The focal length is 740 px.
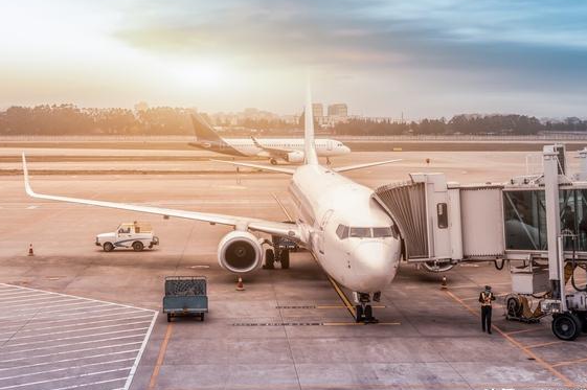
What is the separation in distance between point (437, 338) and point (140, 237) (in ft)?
76.5

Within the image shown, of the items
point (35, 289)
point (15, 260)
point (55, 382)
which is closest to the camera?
point (55, 382)

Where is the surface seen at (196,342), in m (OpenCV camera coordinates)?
(-3.27, 4.95, 24.87)

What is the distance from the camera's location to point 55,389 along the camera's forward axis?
20.2 metres

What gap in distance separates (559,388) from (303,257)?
22.2 m

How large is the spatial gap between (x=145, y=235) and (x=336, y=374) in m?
25.0

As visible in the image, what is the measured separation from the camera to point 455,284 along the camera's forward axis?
34.9m

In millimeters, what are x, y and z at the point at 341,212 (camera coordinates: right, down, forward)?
(1811, 670, 27960)

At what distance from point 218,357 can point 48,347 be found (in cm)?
575

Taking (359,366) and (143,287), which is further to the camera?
(143,287)

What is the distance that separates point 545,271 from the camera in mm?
27294

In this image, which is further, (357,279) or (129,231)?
(129,231)

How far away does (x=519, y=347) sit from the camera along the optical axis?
2449 centimetres

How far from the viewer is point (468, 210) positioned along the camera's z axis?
27.4m

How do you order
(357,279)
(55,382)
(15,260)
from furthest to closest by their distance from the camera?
(15,260) > (357,279) > (55,382)

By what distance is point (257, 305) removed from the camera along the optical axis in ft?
99.5

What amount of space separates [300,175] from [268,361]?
75.2ft

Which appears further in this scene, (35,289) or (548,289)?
(35,289)

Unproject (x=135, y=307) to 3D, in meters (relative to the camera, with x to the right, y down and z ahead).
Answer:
(-6.36, 4.55, 29.78)

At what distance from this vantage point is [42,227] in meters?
53.3

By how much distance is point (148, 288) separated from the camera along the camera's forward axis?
1327 inches

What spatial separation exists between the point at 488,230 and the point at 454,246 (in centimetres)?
138

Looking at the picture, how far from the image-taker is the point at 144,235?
4420 centimetres
